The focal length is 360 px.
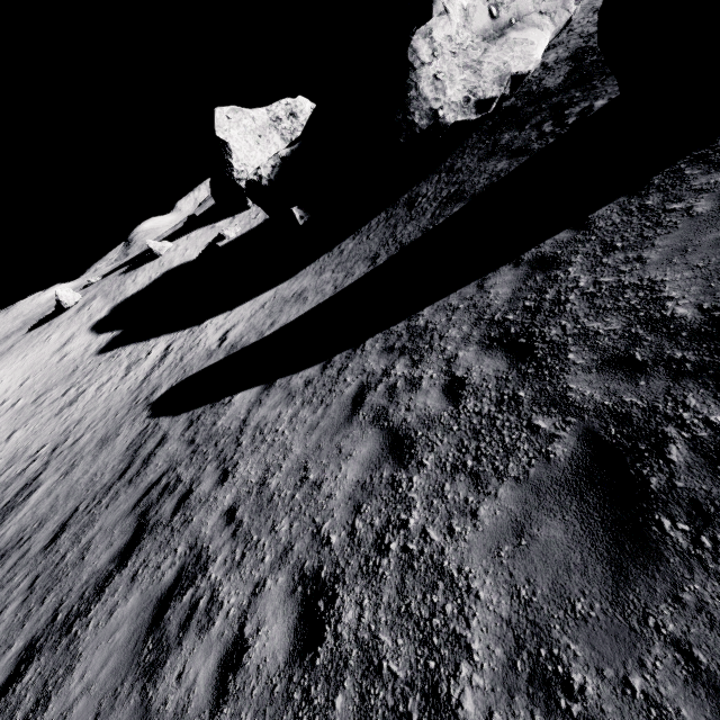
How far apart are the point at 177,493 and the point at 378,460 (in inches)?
202

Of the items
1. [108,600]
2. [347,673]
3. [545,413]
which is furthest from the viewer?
[108,600]

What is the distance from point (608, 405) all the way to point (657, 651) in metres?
2.02

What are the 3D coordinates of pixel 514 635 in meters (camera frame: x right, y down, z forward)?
(1.09, 1.95, 2.55)

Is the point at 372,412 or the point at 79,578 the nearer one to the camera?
the point at 372,412

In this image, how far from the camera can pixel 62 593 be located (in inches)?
270

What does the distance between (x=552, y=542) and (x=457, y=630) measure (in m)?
1.01

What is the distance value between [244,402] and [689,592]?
9.01m

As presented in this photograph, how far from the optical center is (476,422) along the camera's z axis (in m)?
4.42

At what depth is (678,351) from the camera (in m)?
3.47

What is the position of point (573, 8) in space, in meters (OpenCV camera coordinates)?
(9.47, -15.62, 15.99)

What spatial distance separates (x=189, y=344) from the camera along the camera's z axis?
18.0 meters

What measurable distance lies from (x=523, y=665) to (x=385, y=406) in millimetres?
3723

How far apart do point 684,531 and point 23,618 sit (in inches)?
411

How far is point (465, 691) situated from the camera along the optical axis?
8.09ft

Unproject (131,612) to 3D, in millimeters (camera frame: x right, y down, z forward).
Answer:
(-3373, 3722, 5305)

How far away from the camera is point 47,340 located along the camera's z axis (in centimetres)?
2817

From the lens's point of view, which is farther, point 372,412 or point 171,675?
point 372,412

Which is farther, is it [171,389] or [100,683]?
[171,389]

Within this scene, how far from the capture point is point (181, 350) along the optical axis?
1789cm

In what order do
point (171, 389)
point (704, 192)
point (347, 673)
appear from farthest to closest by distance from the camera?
1. point (171, 389)
2. point (704, 192)
3. point (347, 673)

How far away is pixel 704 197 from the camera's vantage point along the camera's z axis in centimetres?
494

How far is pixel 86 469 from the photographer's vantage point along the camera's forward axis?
38.7ft
